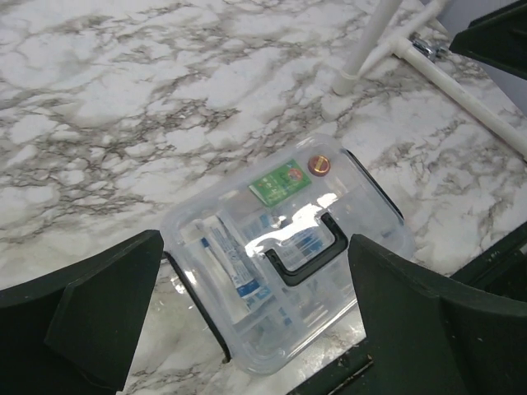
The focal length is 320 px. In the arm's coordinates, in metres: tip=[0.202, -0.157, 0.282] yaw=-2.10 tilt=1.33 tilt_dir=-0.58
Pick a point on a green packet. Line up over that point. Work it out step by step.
Green packet: at (286, 180)
Spot straight below the gripper: (226, 294)
Offset right in the image: about 0.056 m
Offset up in the image: about 0.117 m
Image right, in the arm's axes = (cos(yaw), sin(yaw)) = (cos(-2.10), sin(-2.10)) = (-0.505, -0.863)
Image up, in the arm's axes = (-sin(yaw), cos(yaw)) = (0.863, -0.505)
Move = offset right * image right + offset up * image up = 0.056 * (-0.505, -0.863) + 0.117 * (0.863, -0.505) = (0.073, -0.107) m
Target = tip + move = (0.202, -0.157) + (0.073, -0.107) = (0.275, -0.264) m
Length of the move = sqrt(0.073^2 + (-0.107)^2) = 0.130 m
Already lined up (within 0.02 m)? 0.130 >= 0.02, so no
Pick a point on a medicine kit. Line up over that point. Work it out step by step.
Medicine kit: at (257, 244)
Spot straight below the gripper: (226, 294)
Offset right in the image: about 0.026 m
Offset up in the image: about 0.045 m
Image right, in the arm's axes = (cos(yaw), sin(yaw)) = (cos(-2.10), sin(-2.10)) = (-0.505, -0.863)
Image up, in the arm's axes = (-sin(yaw), cos(yaw)) = (0.863, -0.505)
Move = offset right * image right + offset up * image up = 0.026 * (-0.505, -0.863) + 0.045 * (0.863, -0.505) = (0.026, -0.045) m
Target = tip + move = (0.202, -0.157) + (0.026, -0.045) = (0.228, -0.202) m
Length of the move = sqrt(0.026^2 + (-0.045)^2) = 0.052 m
Already lined up (within 0.02 m)? 0.052 >= 0.02, so no
